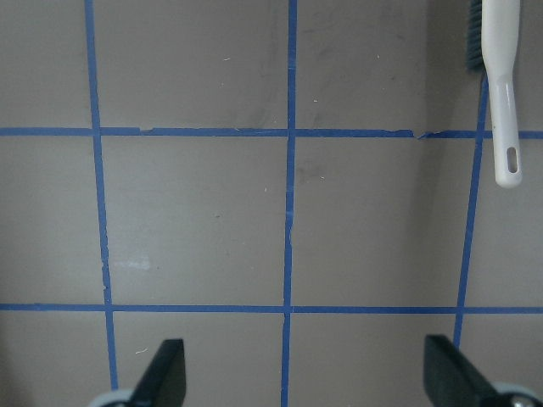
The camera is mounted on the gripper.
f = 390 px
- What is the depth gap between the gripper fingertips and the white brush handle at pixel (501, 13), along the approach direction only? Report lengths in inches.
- 11.1 inches
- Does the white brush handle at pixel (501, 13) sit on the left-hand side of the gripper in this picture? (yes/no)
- no
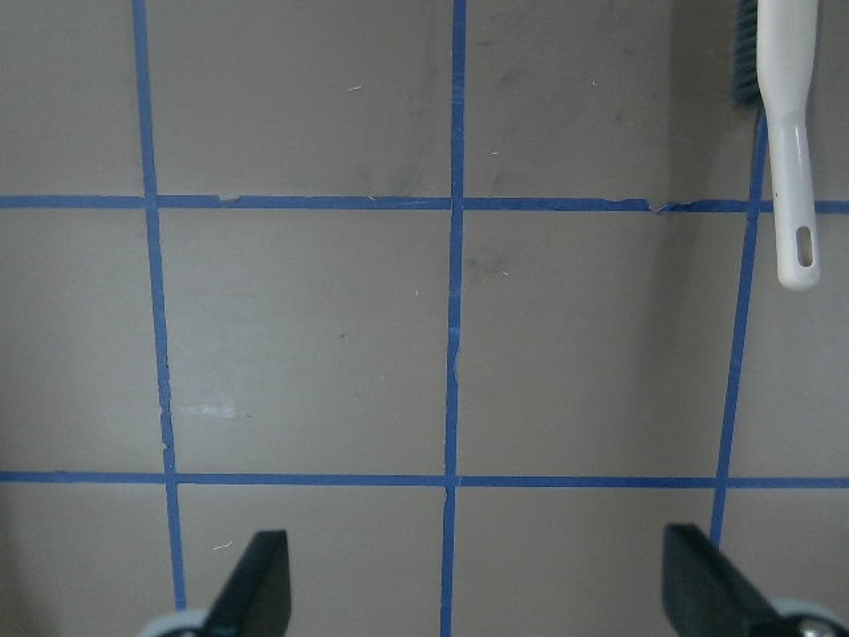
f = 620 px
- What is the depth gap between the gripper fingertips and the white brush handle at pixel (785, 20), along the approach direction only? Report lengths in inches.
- 11.0 inches
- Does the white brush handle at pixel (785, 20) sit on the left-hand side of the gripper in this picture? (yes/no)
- no
